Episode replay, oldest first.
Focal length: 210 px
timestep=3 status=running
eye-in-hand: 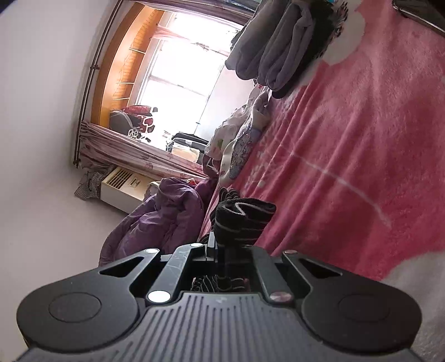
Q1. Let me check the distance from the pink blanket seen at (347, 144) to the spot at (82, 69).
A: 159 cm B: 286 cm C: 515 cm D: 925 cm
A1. B

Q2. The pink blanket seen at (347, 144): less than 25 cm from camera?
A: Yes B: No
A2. A

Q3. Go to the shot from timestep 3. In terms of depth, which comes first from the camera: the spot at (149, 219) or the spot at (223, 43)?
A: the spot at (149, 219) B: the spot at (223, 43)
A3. A

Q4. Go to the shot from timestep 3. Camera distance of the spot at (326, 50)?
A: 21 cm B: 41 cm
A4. A

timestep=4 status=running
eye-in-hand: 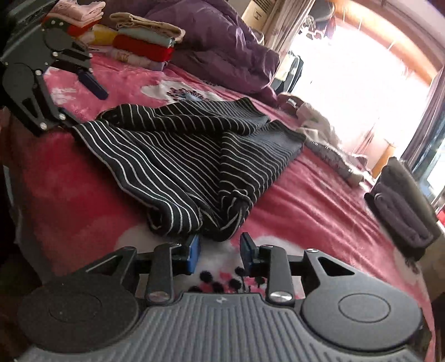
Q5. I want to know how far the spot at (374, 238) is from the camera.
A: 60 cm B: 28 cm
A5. B

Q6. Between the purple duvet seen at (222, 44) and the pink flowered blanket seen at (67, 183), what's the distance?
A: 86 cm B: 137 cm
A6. A

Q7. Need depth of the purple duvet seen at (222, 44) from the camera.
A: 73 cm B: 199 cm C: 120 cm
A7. A

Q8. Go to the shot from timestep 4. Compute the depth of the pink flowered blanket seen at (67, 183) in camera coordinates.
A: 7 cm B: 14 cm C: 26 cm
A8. B

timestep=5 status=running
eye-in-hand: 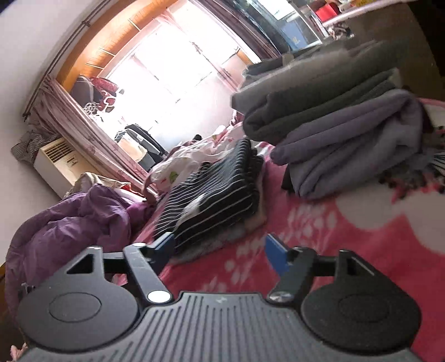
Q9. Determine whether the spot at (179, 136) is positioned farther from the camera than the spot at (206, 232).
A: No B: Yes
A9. B

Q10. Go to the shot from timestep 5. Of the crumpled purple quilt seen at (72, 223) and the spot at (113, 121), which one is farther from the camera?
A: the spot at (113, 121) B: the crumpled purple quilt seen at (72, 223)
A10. A

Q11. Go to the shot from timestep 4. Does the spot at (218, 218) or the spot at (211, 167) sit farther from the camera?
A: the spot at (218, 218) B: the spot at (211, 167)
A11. B

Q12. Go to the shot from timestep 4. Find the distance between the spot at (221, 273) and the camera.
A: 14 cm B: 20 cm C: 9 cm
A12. A

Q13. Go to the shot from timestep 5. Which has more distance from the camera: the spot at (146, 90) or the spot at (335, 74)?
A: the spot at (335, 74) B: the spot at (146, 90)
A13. B

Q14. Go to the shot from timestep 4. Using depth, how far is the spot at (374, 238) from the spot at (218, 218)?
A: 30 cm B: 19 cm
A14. A

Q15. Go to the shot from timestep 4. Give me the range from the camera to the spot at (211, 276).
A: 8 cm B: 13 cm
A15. B

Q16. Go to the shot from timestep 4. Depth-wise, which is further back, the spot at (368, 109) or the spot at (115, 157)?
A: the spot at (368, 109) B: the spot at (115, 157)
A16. A

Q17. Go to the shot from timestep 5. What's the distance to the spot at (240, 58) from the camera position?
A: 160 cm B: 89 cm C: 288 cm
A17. C

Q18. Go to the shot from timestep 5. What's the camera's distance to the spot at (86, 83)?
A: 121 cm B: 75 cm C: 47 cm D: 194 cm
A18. D

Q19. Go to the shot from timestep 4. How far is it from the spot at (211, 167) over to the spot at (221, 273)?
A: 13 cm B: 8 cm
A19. A

